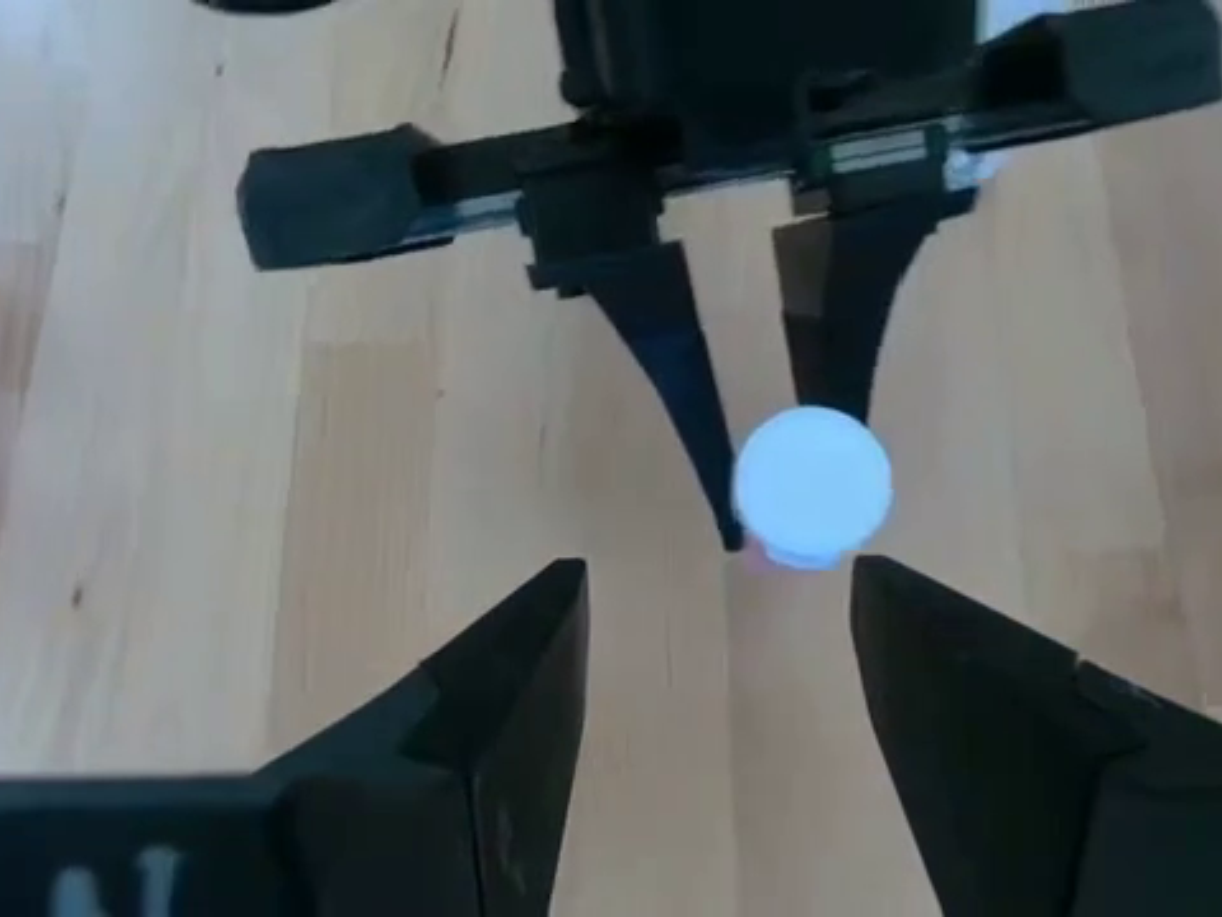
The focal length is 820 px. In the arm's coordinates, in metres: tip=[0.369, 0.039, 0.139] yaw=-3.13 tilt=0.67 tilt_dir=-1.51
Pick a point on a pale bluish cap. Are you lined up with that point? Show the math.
Pale bluish cap: pixel (813, 485)
Spot straight below the gripper: (711, 660)
Gap right in the image ≈ 0.014 m
Gap up in the image ≈ 0.021 m
Image right, in the arm's axes = (cos(yaw), sin(yaw)) = (cos(-3.13), sin(-3.13)) = (-1.000, -0.012)
Image up, in the arm's axes = (-sin(yaw), cos(yaw)) = (0.012, -1.000)
Move = gap right × image right + gap up × image up = 0.014 × (-1.000, -0.012) + 0.021 × (0.012, -1.000) = (-0.014, -0.021) m
Target = tip + move = (0.369, 0.039) + (-0.014, -0.021) = (0.355, 0.018) m
Length of the move = √((-0.014)² + (-0.021)²) = 0.025 m
Lined up (within 0.02 m)? 0.025 ≥ 0.02, so no
